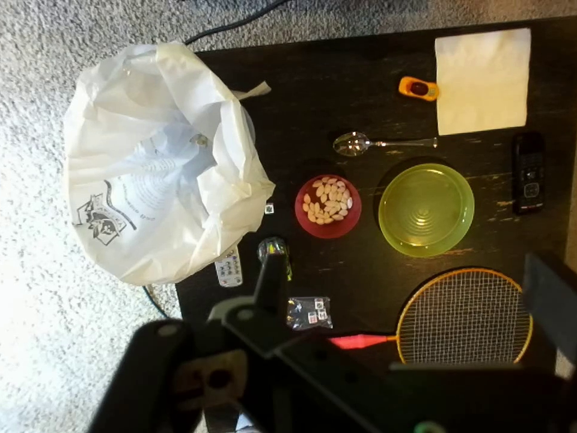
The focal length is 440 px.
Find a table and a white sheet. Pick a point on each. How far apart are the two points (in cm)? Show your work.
Table: pixel (321, 73), depth: about 76.9 cm
White sheet: pixel (481, 81), depth: about 78.1 cm
Difference across the image: about 28.4 cm
Depth difference = 78.1 - 76.9 = 1.2 cm
Straight-line distance = sqrt(difference across the image^2 + depth difference^2) = sqrt(28.4^2 + 1.2^2) = 28.4 cm
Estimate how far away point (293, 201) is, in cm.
84.0
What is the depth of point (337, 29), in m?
1.167
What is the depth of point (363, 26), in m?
1.178
